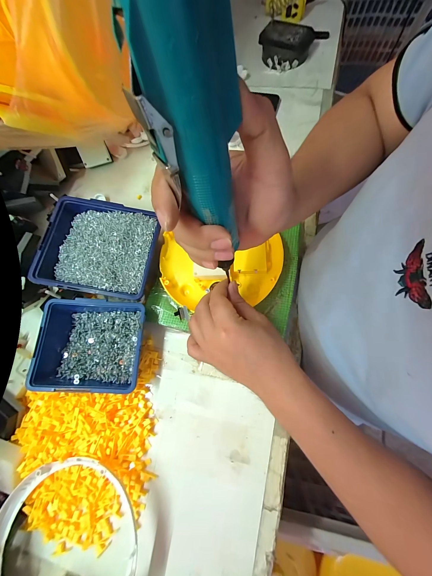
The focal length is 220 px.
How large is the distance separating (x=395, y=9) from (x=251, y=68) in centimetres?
111.5

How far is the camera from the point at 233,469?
0.930 ft

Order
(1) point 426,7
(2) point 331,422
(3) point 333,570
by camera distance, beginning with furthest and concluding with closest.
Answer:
(1) point 426,7
(3) point 333,570
(2) point 331,422

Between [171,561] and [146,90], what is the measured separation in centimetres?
45.1

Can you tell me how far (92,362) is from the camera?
317 millimetres

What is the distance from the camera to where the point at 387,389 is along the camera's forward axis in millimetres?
192

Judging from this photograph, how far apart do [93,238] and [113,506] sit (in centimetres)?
37.2

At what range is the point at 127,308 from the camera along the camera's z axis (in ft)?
1.05

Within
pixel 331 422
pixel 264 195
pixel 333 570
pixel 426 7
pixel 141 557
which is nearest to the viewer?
pixel 264 195

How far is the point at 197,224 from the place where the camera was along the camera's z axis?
6.15 inches

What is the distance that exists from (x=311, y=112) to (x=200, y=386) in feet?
1.80

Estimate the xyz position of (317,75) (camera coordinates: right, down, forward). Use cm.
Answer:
(20.9, -43.9, 44.8)

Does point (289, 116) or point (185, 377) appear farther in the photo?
point (289, 116)

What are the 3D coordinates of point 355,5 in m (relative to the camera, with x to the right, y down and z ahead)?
(0.603, -1.227, 0.941)

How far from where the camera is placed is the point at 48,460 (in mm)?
290

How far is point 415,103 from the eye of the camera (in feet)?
0.67

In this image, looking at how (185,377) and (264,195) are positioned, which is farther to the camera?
(185,377)

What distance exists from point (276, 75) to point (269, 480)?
0.74 m

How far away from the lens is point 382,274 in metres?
0.21

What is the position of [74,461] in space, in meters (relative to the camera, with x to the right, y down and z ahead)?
(-0.187, 0.230, 0.288)

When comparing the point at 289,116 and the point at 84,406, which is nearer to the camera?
the point at 84,406

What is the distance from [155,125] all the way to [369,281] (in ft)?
0.76

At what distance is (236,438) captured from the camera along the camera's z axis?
0.958 feet
